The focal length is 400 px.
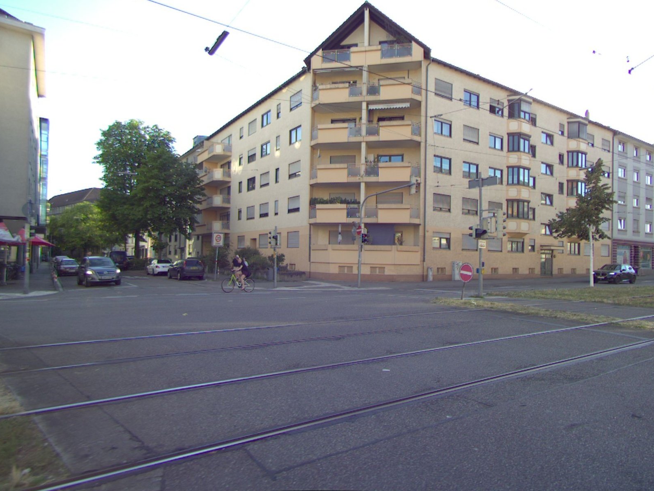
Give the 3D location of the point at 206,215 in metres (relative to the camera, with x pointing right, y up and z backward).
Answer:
(-14.43, 3.41, -47.73)

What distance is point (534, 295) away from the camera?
16371mm

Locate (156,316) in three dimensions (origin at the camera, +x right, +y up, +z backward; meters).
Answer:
(-3.89, -1.55, -9.11)

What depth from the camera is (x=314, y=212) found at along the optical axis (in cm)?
2886

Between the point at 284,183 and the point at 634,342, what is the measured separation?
95.8ft

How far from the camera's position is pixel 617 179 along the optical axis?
47.0 m

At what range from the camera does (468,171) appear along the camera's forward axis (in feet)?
107

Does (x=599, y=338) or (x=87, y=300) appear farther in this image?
(x=87, y=300)

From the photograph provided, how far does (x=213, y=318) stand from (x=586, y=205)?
20448 mm

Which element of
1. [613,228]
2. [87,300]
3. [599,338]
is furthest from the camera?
[613,228]

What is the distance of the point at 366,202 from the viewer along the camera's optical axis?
30382mm

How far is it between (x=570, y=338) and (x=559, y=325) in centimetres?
153

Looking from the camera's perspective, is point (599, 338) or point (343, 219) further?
point (343, 219)

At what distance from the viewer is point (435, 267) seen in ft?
100

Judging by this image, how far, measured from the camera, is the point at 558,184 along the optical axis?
40112 mm

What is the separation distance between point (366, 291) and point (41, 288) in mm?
15089

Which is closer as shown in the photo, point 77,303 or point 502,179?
point 77,303

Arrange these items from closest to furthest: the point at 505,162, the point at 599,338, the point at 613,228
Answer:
the point at 599,338 < the point at 505,162 < the point at 613,228

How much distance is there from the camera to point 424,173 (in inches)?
1170

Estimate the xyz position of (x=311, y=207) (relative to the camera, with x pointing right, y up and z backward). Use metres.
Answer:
(-1.12, 2.64, -29.11)

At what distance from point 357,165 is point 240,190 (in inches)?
679

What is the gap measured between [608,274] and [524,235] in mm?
7232

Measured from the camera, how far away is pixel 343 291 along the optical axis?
1840 cm
